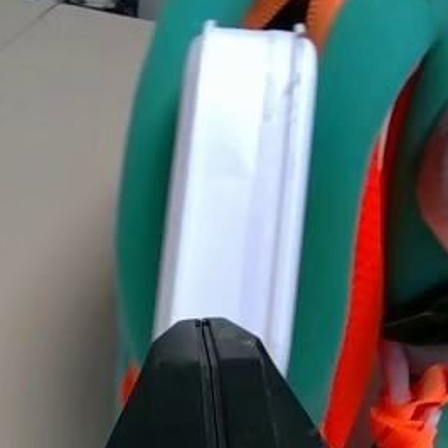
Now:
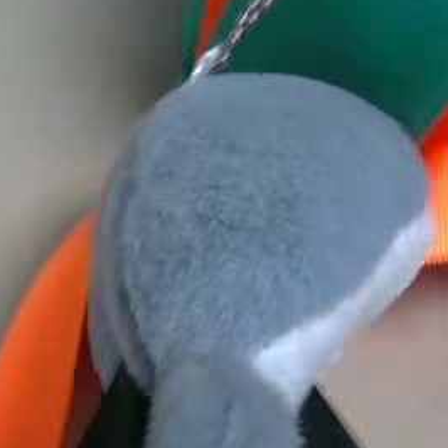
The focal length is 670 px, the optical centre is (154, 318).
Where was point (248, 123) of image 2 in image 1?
out of view
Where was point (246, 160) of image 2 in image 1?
out of view
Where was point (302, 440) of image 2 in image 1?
on the gripper
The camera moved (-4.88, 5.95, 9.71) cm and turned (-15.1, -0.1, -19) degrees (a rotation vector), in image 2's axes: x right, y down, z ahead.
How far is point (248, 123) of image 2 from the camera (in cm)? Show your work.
In image 1: out of view, so can't triangulate
Estimated depth ~ 10.4 cm
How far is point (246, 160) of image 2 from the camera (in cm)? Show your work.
In image 1: out of view, so can't triangulate
Estimated depth ~ 10.0 cm
